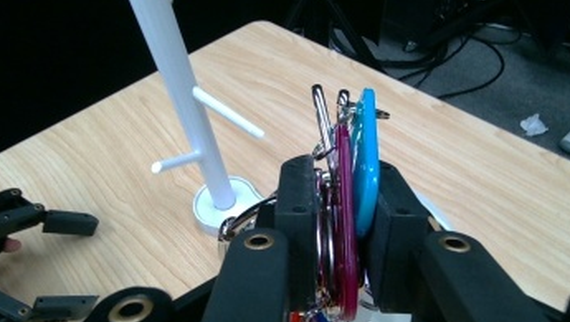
Operator: Let me check the distance from the spot at pixel column 47, row 17 to the white peg stand at pixel column 180, row 93.
Robot: 70.9 cm
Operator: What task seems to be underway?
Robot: A gripper seems to be handling a bunch of keychains, perhaps to hang them on the white stand.
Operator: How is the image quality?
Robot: Fairly clear but slightly soft and grainy
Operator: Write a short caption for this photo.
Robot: A black gripper holds colorful tags and metal rings above a wooden table beside a white peg stand.
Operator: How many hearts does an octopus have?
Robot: An octopus has three hearts.
